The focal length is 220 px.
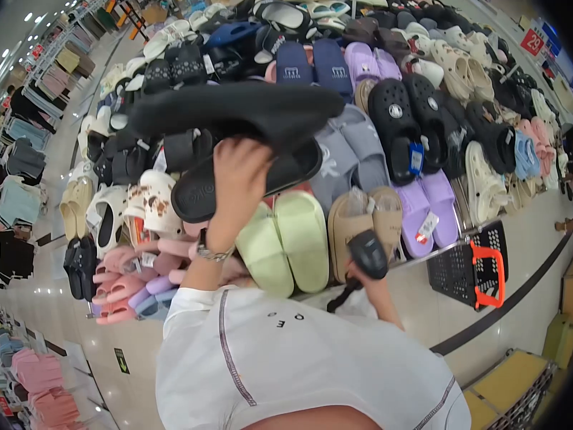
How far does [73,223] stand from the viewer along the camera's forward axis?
57.2cm

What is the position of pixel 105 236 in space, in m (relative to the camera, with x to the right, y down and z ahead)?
(-0.553, 0.067, 0.507)

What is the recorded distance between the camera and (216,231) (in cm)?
28.5

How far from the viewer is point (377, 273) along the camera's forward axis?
36.0 cm

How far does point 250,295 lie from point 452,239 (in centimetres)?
57.4

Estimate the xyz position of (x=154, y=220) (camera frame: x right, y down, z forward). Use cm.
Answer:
(-35.7, 1.4, 52.3)

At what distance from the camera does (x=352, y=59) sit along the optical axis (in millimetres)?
509

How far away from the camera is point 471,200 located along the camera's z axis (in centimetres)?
49.1

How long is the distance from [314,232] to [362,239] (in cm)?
13.8

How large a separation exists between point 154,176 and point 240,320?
18.13 inches

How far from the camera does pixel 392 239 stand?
0.483 meters

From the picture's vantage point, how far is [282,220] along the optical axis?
1.640 ft

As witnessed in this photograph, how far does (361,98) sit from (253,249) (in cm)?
49.5

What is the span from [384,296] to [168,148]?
0.602 meters

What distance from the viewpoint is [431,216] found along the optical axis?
0.529 m

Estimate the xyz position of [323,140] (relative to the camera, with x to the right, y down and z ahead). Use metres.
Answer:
(0.085, -0.165, 0.468)

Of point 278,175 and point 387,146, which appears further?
point 387,146

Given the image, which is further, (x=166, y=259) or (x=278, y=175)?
(x=166, y=259)

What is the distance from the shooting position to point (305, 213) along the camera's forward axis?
0.492m

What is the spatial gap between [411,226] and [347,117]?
1.074 ft

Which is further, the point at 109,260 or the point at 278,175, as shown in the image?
the point at 109,260
